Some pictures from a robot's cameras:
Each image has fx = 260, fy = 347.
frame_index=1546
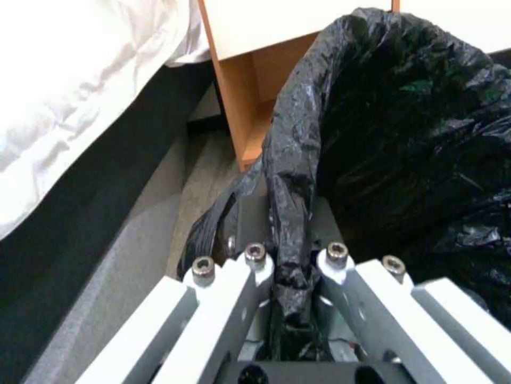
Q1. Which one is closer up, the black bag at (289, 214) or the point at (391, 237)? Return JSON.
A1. {"estimate": "black bag at (289, 214)"}

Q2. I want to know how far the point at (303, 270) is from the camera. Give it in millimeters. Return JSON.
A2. {"estimate_mm": 91}

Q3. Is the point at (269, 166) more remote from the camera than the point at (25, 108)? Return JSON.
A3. {"estimate": false}

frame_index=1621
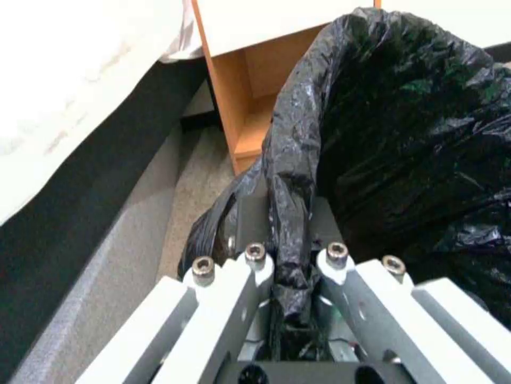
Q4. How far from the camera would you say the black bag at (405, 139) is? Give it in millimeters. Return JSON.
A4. {"estimate_mm": 185}

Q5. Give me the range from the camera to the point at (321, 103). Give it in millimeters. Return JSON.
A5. {"estimate_mm": 122}

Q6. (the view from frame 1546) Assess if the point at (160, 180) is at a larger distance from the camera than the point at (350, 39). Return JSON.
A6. {"estimate": true}

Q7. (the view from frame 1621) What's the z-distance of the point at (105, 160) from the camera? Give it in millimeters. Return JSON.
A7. {"estimate_mm": 416}

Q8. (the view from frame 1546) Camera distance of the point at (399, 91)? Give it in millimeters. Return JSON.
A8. {"estimate_mm": 168}

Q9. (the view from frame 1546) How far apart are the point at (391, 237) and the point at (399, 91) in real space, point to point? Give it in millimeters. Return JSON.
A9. {"estimate_mm": 89}

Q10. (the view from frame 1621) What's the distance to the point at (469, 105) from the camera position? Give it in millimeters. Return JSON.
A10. {"estimate_mm": 170}

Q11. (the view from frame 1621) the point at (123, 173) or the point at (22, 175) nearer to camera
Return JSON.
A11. {"estimate": "point at (22, 175)"}

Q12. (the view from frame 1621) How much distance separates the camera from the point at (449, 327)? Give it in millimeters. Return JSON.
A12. {"estimate_mm": 70}

